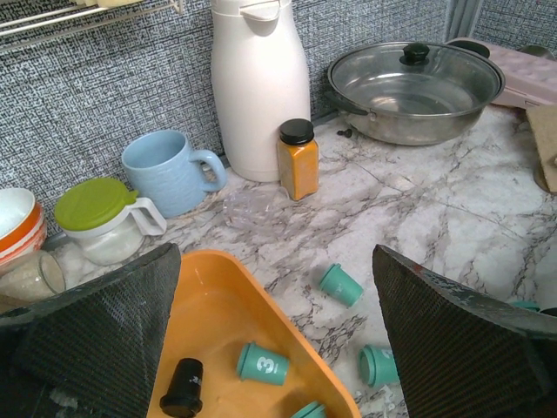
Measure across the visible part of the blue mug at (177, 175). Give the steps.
True size ≈ 12.1 cm
Edges: (148, 134), (198, 204)
Apparent size = √((198 − 148)² + (204 − 134)²) = 86 px
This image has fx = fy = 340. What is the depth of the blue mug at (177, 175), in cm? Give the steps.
Depth = focal length × true size ÷ apparent size = 340 × 12.1 ÷ 86 = 47.8 cm
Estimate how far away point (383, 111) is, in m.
0.494
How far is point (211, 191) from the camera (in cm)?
48.1
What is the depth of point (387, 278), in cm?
12.7
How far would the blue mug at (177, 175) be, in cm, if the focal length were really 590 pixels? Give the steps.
Depth = focal length × true size ÷ apparent size = 590 × 12.1 ÷ 86 = 83.0 cm
